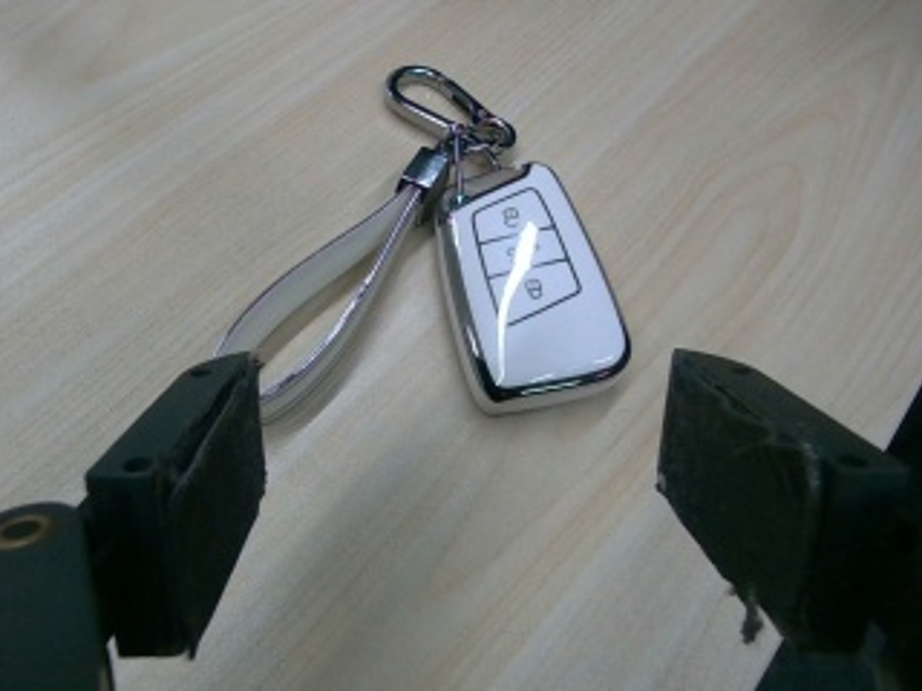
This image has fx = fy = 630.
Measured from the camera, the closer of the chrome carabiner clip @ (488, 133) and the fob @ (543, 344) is the fob.
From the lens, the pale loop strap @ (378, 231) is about 16.8 centimeters away.
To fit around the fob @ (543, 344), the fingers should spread 4.0 centimeters.
